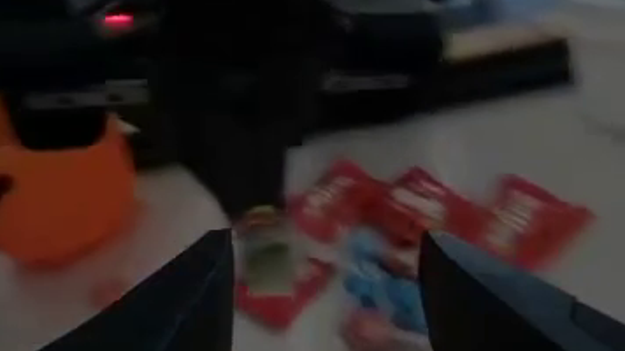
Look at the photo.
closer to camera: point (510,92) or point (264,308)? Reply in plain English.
Point (264,308) is the nearer one.
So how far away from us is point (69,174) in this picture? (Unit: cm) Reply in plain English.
About 47.8 cm from the camera.
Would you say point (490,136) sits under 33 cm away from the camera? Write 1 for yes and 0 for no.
0
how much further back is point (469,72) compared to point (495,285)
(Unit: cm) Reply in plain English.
Something like 52.1 cm.
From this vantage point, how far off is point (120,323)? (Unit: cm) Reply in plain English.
6.8 cm or so.
